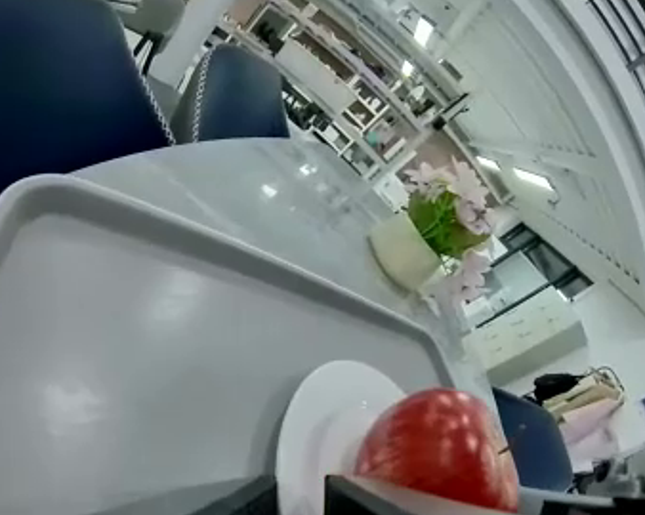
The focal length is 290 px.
Input: Need the closer of the point at (x=395, y=144) and the point at (x=540, y=298) to the camera. Reply in plain English.
Output: In the comparison between the point at (x=395, y=144) and the point at (x=540, y=298), the closer to the camera is the point at (x=395, y=144).
Input: hey which is further back, the apple or the point at (x=355, y=300)
Reply in plain English. Write 'not visible' for anything that's not in the picture.
Output: Between the apple and the point at (x=355, y=300), the object deeper in the scene is the point at (x=355, y=300).
Input: Work out how far the point at (x=159, y=145) is from the camera's viewpoint. Reply in plain English.
Output: The point at (x=159, y=145) lies at roughly 13.2 inches from the camera.
